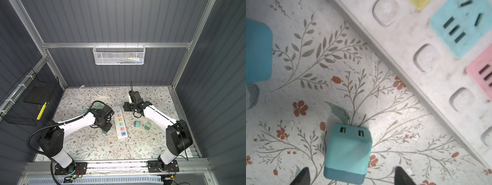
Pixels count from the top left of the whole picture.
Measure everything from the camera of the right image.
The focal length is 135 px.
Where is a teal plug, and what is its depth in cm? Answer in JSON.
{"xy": [347, 151], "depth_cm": 12.2}
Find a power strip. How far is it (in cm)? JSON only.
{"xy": [419, 30], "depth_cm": 9.2}
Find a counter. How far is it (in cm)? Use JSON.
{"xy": [305, 86], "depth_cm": 13.5}
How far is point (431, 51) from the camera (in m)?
0.095
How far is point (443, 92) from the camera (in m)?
0.102
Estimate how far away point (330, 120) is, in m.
0.143
